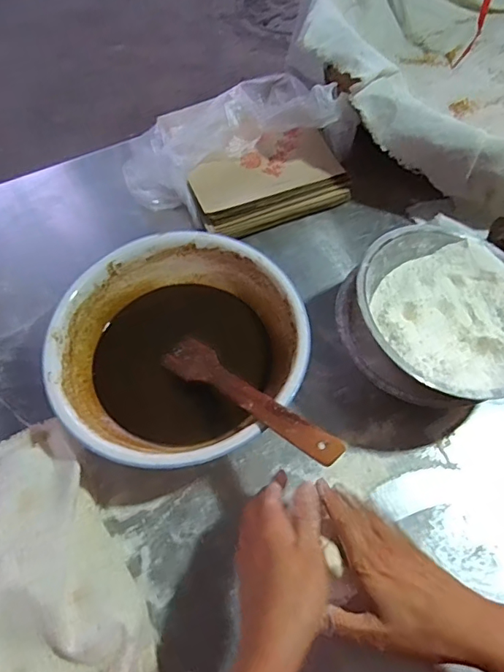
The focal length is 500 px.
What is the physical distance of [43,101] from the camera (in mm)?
2313

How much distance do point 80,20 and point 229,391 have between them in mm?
2611

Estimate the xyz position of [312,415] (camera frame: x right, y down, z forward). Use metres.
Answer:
(0.066, 0.085, 0.539)

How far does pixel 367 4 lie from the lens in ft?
2.487

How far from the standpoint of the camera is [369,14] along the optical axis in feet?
2.512

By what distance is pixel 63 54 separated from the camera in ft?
7.826

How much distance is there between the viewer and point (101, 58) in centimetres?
238.0

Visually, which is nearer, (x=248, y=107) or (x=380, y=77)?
(x=380, y=77)

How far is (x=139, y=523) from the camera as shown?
0.489m

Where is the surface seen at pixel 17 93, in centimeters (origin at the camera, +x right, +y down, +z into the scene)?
(-109.6, -113.0, 234.0)

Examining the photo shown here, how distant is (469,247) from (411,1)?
51.1 centimetres

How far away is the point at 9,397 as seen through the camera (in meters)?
0.554

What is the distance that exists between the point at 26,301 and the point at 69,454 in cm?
23.6

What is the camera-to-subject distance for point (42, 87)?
7.667ft

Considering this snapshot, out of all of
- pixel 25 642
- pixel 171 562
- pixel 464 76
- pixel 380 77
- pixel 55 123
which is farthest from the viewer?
pixel 55 123

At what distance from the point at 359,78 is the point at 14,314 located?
0.486 m

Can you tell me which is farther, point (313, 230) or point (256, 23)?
point (256, 23)

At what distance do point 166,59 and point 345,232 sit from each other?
2.117 m

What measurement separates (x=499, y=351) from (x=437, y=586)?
0.226m

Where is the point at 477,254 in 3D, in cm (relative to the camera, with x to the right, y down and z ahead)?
(23.5, -8.5, 52.3)

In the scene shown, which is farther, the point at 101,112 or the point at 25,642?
the point at 101,112

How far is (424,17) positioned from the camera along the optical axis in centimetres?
80.7

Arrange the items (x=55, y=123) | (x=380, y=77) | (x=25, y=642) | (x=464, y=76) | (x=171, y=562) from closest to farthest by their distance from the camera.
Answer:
1. (x=25, y=642)
2. (x=171, y=562)
3. (x=380, y=77)
4. (x=464, y=76)
5. (x=55, y=123)
